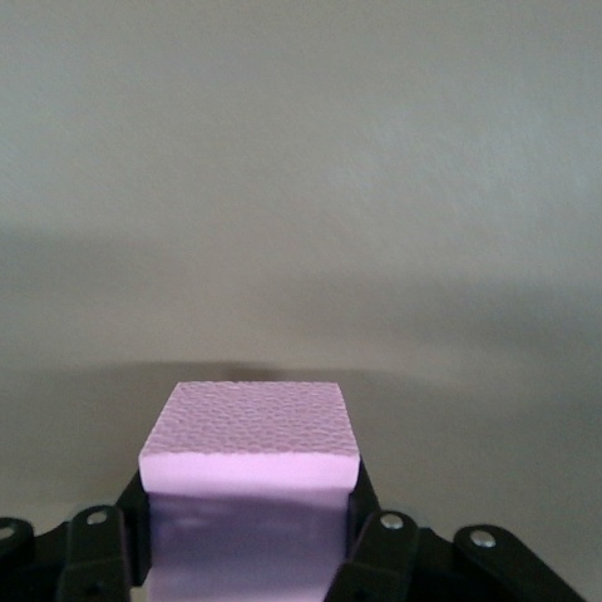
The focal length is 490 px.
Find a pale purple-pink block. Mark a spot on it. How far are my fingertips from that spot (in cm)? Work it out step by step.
Where the fingertips would meet: at (255, 490), depth ≈ 16.4 cm
Pale purple-pink block: at (250, 464), depth ≈ 12.1 cm
Ahead = object depth - fingertip depth = 12.1 - 16.4 = -4.3 cm
Right of the fingertips ≈ 0.1 cm
Down from the fingertips ≈ -2.3 cm
Distance = sqrt(ahead^2 + right^2 + down^2) = sqrt((-4.3)^2 + 0.1^2 + (-2.3)^2) = 4.9 cm
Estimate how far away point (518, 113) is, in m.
0.216
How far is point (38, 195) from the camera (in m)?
0.202
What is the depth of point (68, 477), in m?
0.224
